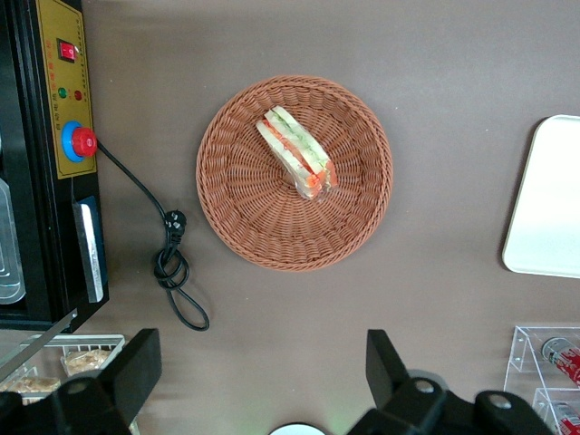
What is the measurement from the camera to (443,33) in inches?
20.60

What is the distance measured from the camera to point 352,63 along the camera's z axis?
53.4 centimetres

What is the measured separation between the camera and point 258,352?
26.07 inches

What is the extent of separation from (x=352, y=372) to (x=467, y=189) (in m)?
0.39

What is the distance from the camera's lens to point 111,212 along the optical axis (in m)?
0.59

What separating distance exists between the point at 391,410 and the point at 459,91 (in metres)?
0.57

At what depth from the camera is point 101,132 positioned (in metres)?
0.56

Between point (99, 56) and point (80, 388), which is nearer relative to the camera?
point (80, 388)

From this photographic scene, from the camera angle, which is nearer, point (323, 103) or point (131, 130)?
point (323, 103)

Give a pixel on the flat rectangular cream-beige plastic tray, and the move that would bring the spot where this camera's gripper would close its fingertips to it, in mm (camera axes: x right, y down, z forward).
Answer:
(548, 196), offset (434, -95, 411)

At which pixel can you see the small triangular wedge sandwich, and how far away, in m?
[296, 152], 0.466 m

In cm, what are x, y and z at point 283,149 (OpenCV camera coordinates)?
(-1.3, -9.8, 47.7)

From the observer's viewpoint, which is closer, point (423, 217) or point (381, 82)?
point (381, 82)

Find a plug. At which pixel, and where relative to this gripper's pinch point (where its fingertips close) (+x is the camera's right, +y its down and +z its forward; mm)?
(176, 222), offset (-177, -52, 407)

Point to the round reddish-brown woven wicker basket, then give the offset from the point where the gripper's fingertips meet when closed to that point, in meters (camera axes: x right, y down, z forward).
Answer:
(236, 196), offset (-0.078, -0.095, 0.409)

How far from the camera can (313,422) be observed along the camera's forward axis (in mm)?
702

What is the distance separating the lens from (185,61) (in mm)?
535

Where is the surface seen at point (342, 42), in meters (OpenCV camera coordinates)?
(0.075, -0.272, 0.527)

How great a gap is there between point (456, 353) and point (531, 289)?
0.584 feet

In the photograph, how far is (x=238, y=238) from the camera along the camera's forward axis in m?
0.56

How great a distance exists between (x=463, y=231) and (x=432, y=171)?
0.393ft
